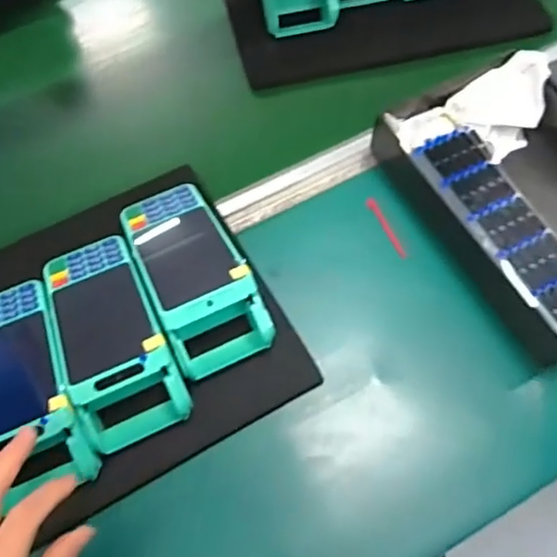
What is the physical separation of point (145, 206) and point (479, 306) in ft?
0.992

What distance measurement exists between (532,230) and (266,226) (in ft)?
0.748

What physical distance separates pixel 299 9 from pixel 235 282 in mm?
356

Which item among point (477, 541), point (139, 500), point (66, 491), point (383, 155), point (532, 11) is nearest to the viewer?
point (66, 491)

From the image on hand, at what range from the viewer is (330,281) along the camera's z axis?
519 millimetres

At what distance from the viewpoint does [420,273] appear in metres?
0.516

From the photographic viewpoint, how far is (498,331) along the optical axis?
0.493 m

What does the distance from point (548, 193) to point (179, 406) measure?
1.306ft

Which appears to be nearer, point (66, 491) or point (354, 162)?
point (66, 491)

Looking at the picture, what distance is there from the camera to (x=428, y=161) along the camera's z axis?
0.523m

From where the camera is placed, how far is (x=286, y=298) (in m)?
0.510

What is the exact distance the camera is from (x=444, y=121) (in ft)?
1.797

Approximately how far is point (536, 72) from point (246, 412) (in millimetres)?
403

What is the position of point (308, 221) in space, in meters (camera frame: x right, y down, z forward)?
(0.028, -0.054, 0.544)

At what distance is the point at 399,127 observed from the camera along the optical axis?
51.8 centimetres

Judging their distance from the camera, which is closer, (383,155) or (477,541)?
(383,155)

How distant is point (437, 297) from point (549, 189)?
16.9 centimetres

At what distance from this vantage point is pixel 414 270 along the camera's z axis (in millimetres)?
518

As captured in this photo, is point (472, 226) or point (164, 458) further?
point (472, 226)

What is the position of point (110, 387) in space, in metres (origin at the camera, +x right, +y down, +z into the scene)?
(-0.118, 0.076, 0.406)

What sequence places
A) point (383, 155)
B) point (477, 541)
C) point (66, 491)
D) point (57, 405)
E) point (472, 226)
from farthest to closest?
point (477, 541), point (383, 155), point (472, 226), point (57, 405), point (66, 491)

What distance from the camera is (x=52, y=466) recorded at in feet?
1.352

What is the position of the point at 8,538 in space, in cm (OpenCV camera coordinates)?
(-14.8, 14.2, 31.9)
